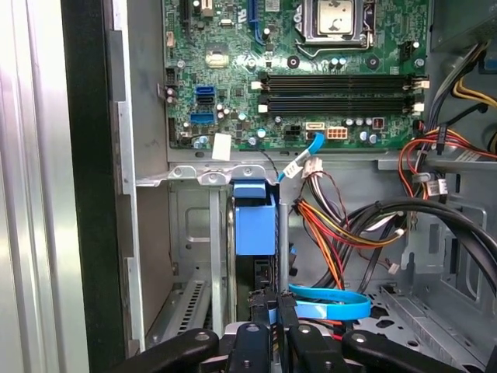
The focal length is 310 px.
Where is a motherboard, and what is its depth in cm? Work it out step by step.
Pixel: (266, 73)
Edge pixels: (165, 74), (425, 74)
Apparent span = 425 - 165 = 260 px
Physical span ≈ 24.7 cm
Distance = focal length * physical span / apparent span = 310 * 24.7 / 260 = 29.4 cm
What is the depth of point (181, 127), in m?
0.30
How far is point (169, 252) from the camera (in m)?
0.31
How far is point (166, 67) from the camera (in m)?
0.29
